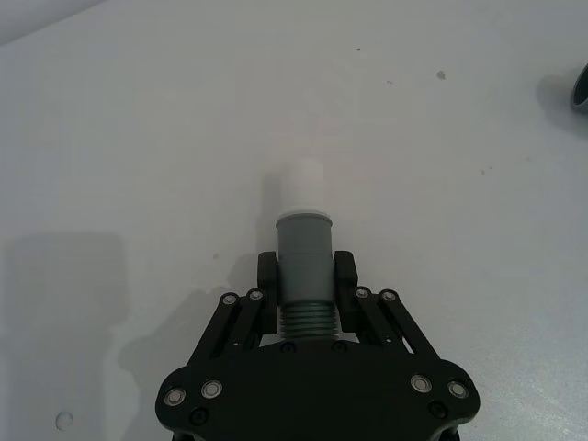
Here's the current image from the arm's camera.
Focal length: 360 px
[request] how much farther is point (356, 75) compared to the pale-tipped pipe at (305, 240)
1. 19 mm
2. 35 mm
3. 120 mm
4. 65 mm
[reply] 4.
[request] Give the 3D distance separating point (445, 129) and point (463, 193).
1. 62 mm
2. 40 mm
3. 26 mm
4. 96 mm
[reply] 2.
[request] Find the depth of point (289, 219).
1. 640 mm
2. 158 mm
3. 1288 mm
4. 318 mm
[reply] 2.
[request] Range to point (463, 193)?
1. 288 mm
2. 78 mm
3. 187 mm
4. 121 mm
[reply] 3.
[request] how far away is point (441, 402) from the camera in this shot
1. 61 mm
2. 94 mm
[reply] 2.
[request] How far are point (441, 402) and the pale-tipped pipe at (305, 240) from each other?
1. 80 mm
2. 169 mm
3. 357 mm
[reply] 1.
[request] How far is point (392, 73) from where the picture was taken?
1. 339 mm
2. 217 mm
3. 139 mm
[reply] 2.
